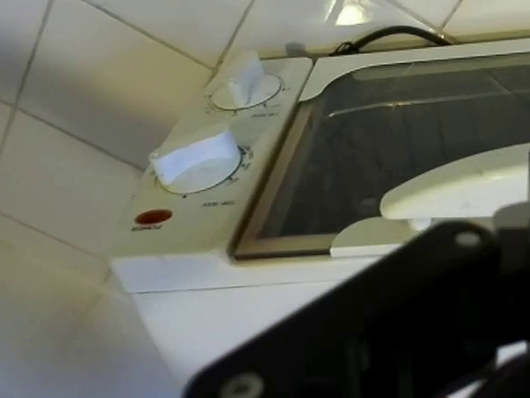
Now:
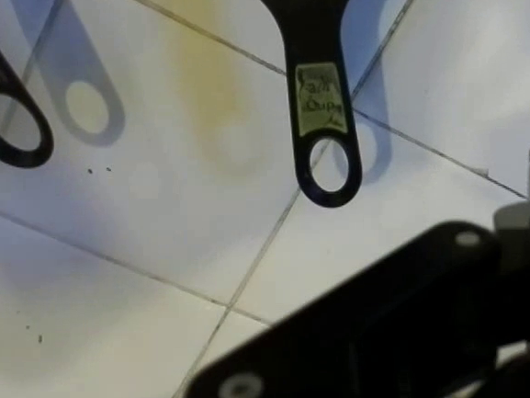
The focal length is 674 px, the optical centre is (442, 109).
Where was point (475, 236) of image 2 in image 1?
on the gripper
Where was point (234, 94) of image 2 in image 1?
out of view
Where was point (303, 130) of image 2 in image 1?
out of view
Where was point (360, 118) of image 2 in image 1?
out of view
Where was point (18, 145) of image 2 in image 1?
out of view
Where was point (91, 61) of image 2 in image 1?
out of view
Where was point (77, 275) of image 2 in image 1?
out of view
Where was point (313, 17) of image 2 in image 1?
out of view
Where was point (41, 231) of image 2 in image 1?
out of view
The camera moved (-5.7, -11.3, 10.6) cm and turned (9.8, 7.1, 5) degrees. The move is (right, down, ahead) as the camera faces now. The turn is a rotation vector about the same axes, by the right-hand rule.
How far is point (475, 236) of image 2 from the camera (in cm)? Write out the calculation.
Same point in image 1: it moves with the camera, so can't triangulate
Estimated depth ≈ 12.0 cm
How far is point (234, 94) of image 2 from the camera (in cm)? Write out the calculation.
Same point in image 1: out of view, so can't triangulate
Estimated depth ≈ 26.5 cm
